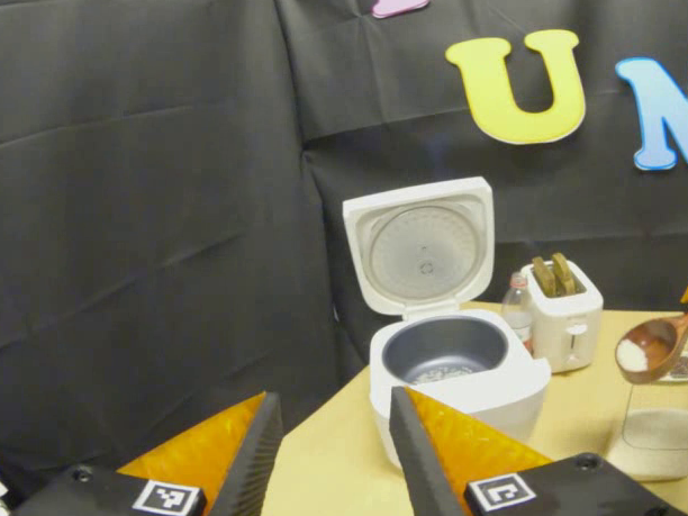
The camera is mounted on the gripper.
What is the direct line distance between the table at pixel (328, 490) and the white toaster at pixel (563, 316)? (Unit: inches)
Answer:
22
The spot at (279, 288) is how far from the camera? (Unit: inches)
Answer:
44
How much distance separates the camera from the white toaster at pixel (563, 316)? (Unit: inches)
Answer:
23
Is the rice cooker at pixel (458, 365) less than 40 in out from the lens? (Y/N)
Answer:
Y.
Straight-line distance, the spot at (80, 75) to the rice cooker at pixel (458, 365)? (Unit: inches)
Answer:
45
Find the distance between the table at pixel (328, 490) and the camera. (Unit: inches)
Answer:
19
